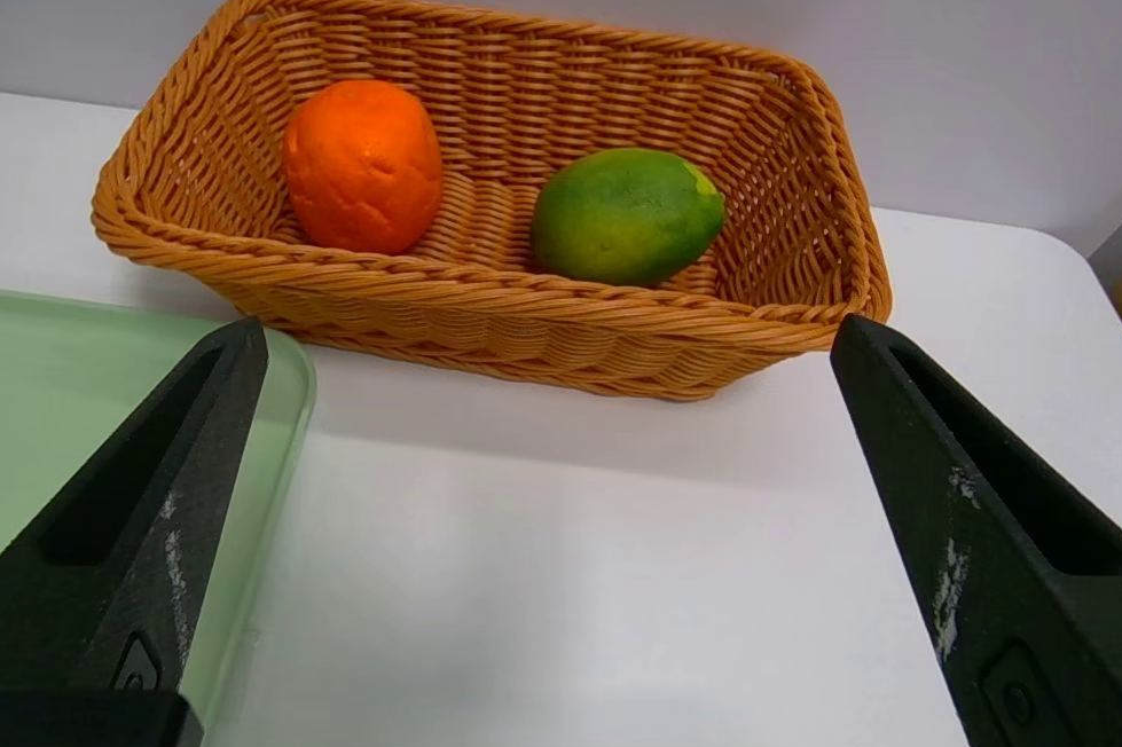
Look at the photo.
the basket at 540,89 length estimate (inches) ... 11.6
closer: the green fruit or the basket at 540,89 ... green fruit
